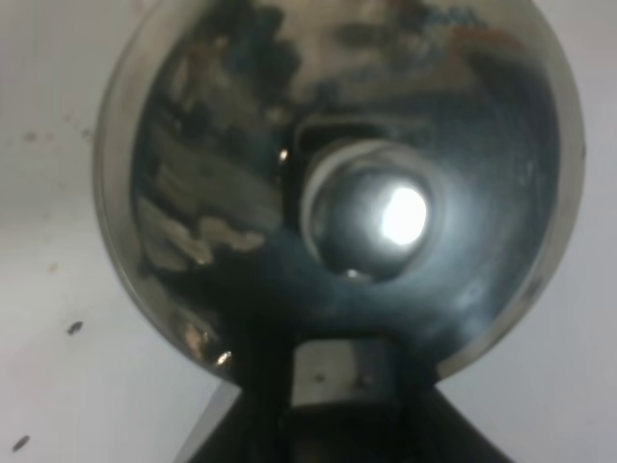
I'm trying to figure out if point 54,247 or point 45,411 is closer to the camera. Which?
Point 54,247 is in front.
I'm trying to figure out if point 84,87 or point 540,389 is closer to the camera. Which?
Point 84,87 is in front.
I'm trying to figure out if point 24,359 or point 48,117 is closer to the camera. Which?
Point 48,117 is in front.
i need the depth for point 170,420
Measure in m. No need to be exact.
0.43 m.
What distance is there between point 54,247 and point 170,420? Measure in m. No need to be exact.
About 0.24 m, straight-line.
